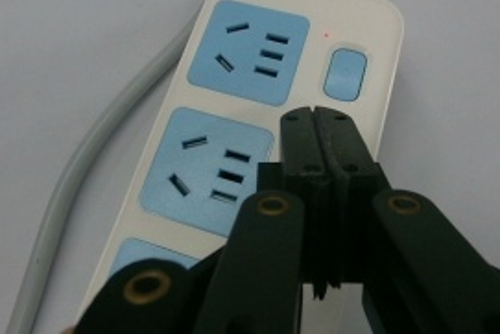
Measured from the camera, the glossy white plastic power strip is 13 cm away.
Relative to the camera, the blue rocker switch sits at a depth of 13 cm.
